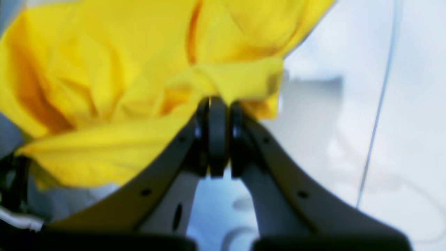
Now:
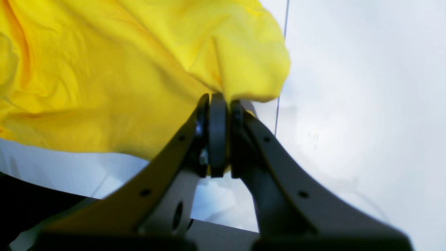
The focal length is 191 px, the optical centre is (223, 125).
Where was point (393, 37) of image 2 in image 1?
out of view
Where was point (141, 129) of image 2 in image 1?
out of view
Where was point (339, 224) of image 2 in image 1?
on the gripper
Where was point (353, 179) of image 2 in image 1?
out of view
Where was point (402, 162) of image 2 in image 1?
out of view
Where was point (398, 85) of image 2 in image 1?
out of view
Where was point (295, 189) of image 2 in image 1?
on the gripper
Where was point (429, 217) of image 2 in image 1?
out of view
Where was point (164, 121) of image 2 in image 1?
out of view
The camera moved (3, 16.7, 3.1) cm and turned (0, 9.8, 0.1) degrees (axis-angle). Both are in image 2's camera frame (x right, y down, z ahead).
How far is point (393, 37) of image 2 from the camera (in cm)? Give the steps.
In image 1: out of view, so can't triangulate
Estimated depth ≈ 13.7 cm
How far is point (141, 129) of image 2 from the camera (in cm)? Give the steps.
In image 1: out of view, so can't triangulate
Estimated depth ≈ 17.6 cm
